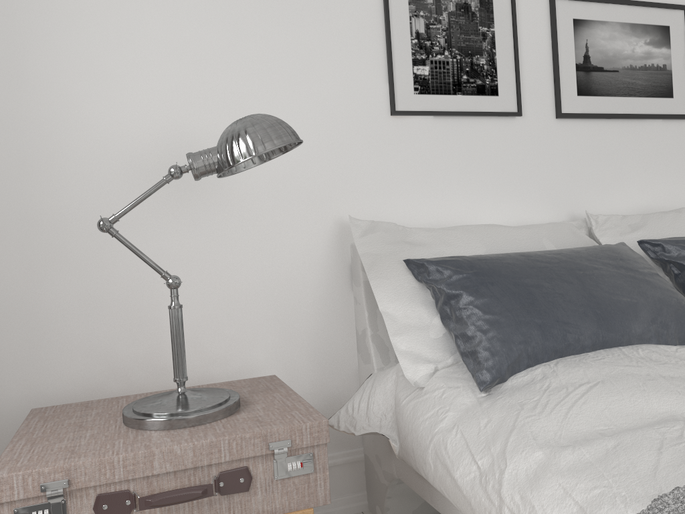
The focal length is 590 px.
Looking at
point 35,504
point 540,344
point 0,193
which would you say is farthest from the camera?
point 0,193

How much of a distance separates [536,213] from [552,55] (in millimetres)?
623

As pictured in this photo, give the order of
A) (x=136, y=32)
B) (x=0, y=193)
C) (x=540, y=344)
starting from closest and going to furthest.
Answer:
(x=540, y=344)
(x=0, y=193)
(x=136, y=32)

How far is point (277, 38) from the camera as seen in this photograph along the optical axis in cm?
197

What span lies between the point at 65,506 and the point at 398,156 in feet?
4.87

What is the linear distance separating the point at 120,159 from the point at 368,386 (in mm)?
1026

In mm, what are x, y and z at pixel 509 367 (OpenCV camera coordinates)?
(407, 270, 1447)

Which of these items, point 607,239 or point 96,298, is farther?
point 607,239

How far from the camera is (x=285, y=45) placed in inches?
77.7

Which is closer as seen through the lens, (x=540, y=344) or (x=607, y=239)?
(x=540, y=344)

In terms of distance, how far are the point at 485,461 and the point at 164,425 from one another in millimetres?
682

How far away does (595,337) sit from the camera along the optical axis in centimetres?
154

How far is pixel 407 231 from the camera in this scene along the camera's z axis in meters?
1.91

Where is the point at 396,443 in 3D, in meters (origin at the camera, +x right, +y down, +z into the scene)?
(0.15, 0.51, 1.63)

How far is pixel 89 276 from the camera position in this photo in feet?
5.83

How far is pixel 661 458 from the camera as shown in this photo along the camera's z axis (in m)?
1.01

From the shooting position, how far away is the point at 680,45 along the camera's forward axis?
8.34ft

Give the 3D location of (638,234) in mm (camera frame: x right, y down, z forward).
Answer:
(1078, -82, 2161)

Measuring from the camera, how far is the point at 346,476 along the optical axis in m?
2.04

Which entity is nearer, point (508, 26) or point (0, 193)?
point (0, 193)

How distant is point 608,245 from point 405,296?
0.72 m

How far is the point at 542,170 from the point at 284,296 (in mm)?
1131

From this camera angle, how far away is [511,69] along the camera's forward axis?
226 cm
